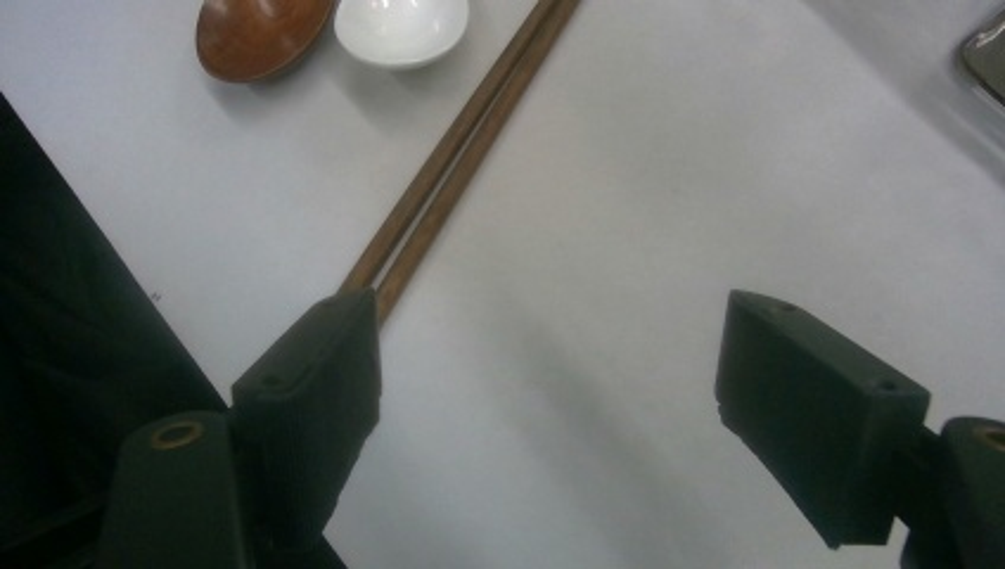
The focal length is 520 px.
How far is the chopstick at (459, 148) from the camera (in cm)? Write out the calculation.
True size ≈ 1.5 cm
Endpoints: (443, 137), (480, 162)
Size in the image = √((480 - 443)² + (162 - 137)²) = 45 px
Depth = focal length × true size / size in the image = 520 × 1.5 / 45 = 17.3 cm
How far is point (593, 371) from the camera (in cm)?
16.2
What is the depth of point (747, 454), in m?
0.16
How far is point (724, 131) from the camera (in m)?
0.18
